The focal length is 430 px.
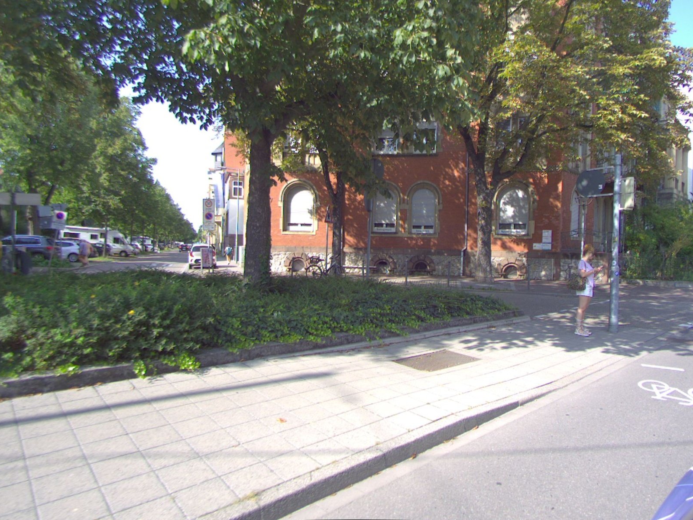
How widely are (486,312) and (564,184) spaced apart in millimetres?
14316

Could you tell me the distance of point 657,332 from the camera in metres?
8.47

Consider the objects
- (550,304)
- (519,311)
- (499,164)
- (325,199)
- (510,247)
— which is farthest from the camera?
(510,247)

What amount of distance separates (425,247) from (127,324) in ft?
61.5

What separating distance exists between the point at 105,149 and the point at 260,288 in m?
32.8

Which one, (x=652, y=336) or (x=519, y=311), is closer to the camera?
(x=652, y=336)

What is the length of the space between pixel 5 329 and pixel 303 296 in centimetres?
447

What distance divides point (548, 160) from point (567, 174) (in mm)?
1095

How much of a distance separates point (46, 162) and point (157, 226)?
4562cm

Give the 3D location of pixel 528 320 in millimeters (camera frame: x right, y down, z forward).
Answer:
(4072, 1289, 9519)

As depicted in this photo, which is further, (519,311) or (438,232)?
(438,232)

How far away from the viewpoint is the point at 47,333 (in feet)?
13.3

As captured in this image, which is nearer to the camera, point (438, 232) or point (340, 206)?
point (340, 206)

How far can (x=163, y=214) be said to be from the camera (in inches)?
3051

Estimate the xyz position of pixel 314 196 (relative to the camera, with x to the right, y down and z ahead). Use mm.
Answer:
(-1656, -3218, 22669)

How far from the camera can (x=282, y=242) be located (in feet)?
74.3

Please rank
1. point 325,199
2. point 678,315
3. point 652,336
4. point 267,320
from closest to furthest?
point 267,320
point 652,336
point 678,315
point 325,199

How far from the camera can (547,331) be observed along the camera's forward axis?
815 cm

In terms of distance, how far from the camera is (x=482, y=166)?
17844mm

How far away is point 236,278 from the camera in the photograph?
29.6 feet

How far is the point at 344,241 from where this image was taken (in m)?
22.7

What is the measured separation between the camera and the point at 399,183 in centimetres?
2231

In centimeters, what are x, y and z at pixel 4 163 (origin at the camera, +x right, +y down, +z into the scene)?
(-2737, -747, 3517)
